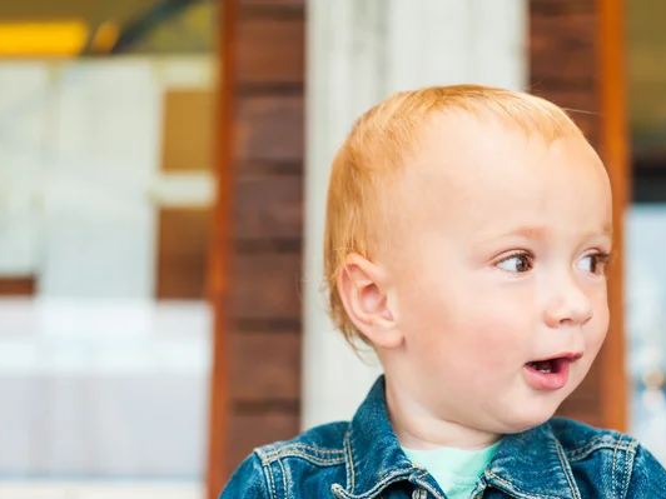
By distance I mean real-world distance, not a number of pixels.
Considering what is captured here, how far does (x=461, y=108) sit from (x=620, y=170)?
1.60 m

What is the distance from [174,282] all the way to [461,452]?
6.66 ft

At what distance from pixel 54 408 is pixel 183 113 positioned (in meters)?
1.10

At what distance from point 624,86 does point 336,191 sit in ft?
5.86

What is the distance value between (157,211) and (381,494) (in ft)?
7.00

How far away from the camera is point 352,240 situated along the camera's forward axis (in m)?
1.07

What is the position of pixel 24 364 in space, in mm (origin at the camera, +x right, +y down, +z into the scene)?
(-1061, 396, 2986)

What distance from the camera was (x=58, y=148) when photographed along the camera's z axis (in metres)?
3.07

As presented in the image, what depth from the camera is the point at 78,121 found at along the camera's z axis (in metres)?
3.07

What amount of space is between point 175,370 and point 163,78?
1.01m

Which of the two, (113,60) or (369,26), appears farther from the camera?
(113,60)

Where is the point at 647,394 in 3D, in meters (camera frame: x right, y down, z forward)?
(1.15, 0.53, 3.19)

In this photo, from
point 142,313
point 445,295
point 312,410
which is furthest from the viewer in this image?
point 142,313

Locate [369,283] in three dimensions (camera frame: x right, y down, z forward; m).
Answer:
(0.04, 0.04, 1.05)

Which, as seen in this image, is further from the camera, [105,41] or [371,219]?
[105,41]

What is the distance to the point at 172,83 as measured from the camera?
3.00 m

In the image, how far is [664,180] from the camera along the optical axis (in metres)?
3.26

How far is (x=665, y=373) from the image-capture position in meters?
3.27

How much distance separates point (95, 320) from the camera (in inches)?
117

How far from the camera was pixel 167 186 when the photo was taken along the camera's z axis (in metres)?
2.98

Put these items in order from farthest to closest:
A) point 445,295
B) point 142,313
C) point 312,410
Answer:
point 142,313 > point 312,410 > point 445,295

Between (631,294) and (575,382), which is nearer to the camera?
(575,382)

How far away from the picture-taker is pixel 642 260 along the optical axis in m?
3.33
